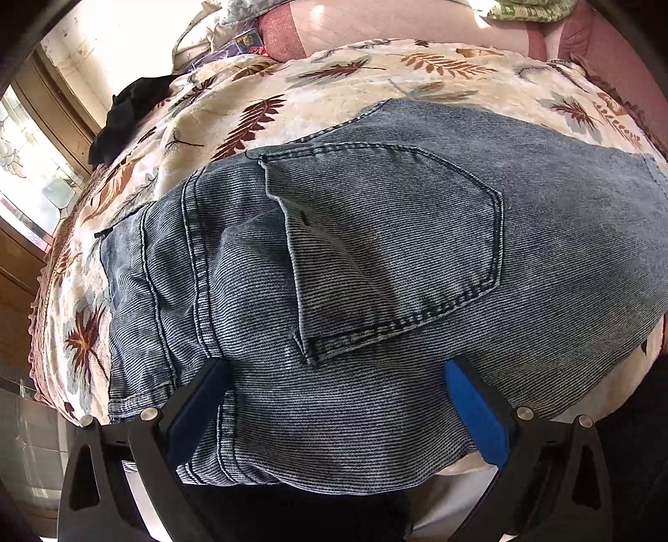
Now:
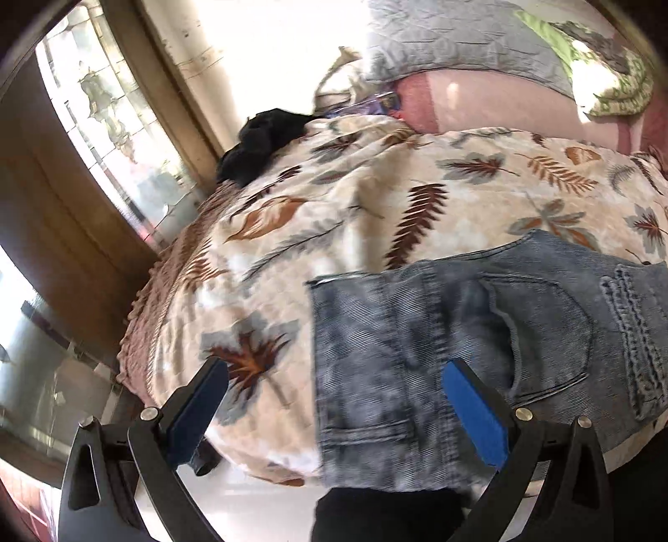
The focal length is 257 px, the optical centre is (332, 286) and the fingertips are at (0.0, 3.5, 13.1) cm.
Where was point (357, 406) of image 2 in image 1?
[127, 368]
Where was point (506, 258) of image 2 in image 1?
[330, 135]
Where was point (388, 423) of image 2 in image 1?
[150, 387]
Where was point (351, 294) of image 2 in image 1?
[122, 233]
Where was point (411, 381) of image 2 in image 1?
[167, 326]
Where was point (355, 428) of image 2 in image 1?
[128, 396]
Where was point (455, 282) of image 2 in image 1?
[222, 174]
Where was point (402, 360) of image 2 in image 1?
[155, 298]
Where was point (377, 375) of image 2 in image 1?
[135, 324]
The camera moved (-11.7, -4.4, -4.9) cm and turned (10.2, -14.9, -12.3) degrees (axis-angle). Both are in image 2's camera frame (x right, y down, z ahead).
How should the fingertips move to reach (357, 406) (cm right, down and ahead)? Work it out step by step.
In image 1: (127, 368)
Lens distortion: too large to triangulate
Estimated depth ≈ 17.8 cm
Right of the camera ≈ 1.8 cm
Down from the camera ≈ 9.1 cm
Offset = (right, down, depth) - fingertips = (1.8, 9.1, 17.8) - (0.0, 3.5, 13.1) = (1.8, 5.6, 4.7) cm
Between the fingers? no
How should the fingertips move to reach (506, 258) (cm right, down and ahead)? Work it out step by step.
In image 1: (330, 135)
Lens distortion: too large to triangulate
Estimated depth ≈ 22.1 cm
Right of the camera ≈ 18.0 cm
Down from the camera ≈ -3.0 cm
Offset = (right, down, depth) - fingertips = (18.0, -3.0, 22.1) - (0.0, 3.5, 13.1) = (18.0, -6.5, 9.0) cm
Between the fingers? no
